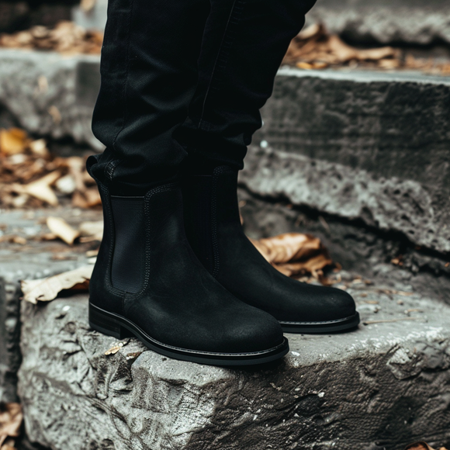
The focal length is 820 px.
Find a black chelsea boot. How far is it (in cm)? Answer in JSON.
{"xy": [170, 288], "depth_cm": 103.8}
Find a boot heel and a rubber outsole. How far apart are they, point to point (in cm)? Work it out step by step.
Boot heel: at (107, 324), depth ≈ 109.7 cm
Rubber outsole: at (176, 352), depth ≈ 101.7 cm
Difference across the image ≈ 10.0 cm
Depth difference = 109.7 - 101.7 = 8.0 cm
Total distance = √(difference across the image² + depth difference²) = √(10.0² + 8.0²) = 12.8 cm
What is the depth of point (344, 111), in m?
1.401
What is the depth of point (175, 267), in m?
1.044
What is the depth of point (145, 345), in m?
1.054
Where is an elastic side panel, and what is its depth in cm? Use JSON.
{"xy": [128, 244], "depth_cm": 106.8}
